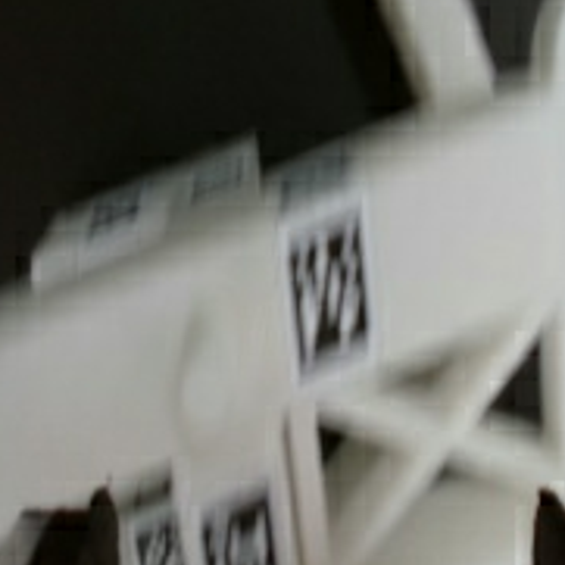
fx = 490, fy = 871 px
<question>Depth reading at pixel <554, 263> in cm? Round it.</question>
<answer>about 14 cm</answer>
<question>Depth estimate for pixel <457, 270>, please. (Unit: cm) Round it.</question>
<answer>about 14 cm</answer>
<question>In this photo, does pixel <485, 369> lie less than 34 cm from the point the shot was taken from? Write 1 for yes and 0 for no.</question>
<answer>1</answer>
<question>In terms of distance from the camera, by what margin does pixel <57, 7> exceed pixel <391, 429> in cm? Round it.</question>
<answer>about 6 cm</answer>
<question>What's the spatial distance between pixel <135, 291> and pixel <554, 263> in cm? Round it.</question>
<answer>about 12 cm</answer>
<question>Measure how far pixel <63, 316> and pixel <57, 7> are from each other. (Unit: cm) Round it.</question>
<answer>about 11 cm</answer>
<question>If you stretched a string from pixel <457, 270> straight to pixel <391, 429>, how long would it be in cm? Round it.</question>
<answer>about 4 cm</answer>
